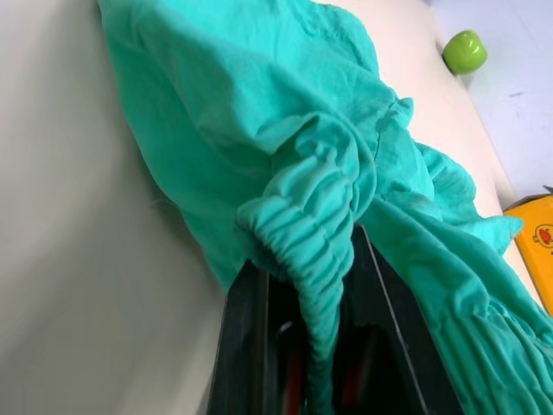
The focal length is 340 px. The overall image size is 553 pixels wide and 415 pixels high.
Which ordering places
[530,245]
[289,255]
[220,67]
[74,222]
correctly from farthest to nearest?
1. [530,245]
2. [74,222]
3. [220,67]
4. [289,255]

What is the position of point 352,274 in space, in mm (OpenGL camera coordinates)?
(14, -14, -65)

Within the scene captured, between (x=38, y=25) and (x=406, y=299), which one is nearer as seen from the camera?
(x=406, y=299)

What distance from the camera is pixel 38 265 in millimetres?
105

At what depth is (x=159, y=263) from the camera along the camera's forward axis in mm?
129

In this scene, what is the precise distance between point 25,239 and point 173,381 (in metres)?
0.066

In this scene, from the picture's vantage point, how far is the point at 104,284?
11.4 centimetres

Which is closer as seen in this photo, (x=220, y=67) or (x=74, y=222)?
(x=220, y=67)

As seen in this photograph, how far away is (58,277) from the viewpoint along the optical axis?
0.107 m

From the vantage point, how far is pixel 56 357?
0.098 meters

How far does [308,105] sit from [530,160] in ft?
2.279

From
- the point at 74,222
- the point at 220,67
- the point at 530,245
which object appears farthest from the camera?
the point at 530,245

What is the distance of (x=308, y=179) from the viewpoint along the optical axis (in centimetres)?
6.4

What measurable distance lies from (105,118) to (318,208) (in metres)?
0.117

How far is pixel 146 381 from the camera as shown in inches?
4.30

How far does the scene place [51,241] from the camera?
11.0cm

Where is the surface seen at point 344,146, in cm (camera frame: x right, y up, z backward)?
(1.5, 1.3, -7.6)

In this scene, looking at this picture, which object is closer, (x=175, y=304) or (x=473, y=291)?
(x=473, y=291)

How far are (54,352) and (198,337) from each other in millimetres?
46

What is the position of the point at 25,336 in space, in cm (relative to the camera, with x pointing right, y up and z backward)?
(-7.2, -3.8, -9.6)

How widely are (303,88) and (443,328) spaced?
7.2 centimetres

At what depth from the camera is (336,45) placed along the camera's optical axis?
0.206 metres

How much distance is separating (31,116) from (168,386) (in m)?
0.107
